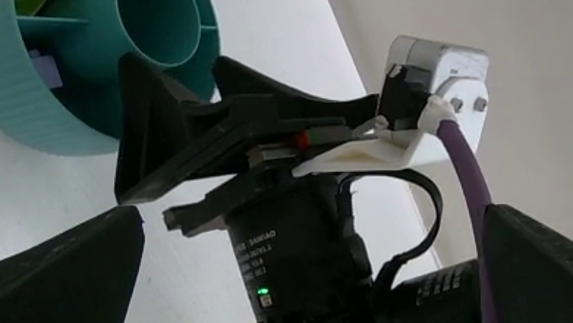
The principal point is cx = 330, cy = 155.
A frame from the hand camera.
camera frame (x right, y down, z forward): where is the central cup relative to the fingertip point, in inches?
(-4.8, -4.5, 9.0)
